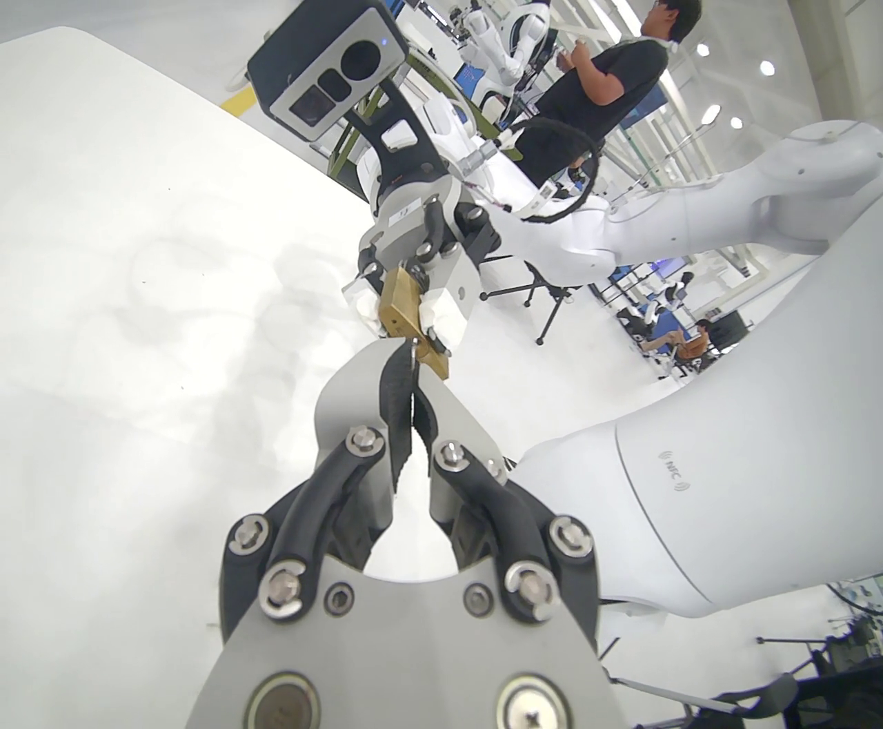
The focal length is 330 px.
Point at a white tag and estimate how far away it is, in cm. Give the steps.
Location: (403, 213)
Edges: (388, 223), (421, 201)
Size in pixels = sqrt((421 - 388)^2 + (223 - 201)^2) = 40 px
Actual size: about 2.3 cm
Distance = focal length * actual size / size in pixels = 330 * 2.3 / 40 = 19.0 cm
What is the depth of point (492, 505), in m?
0.074
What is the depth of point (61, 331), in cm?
20.5
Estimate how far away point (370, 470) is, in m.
0.079
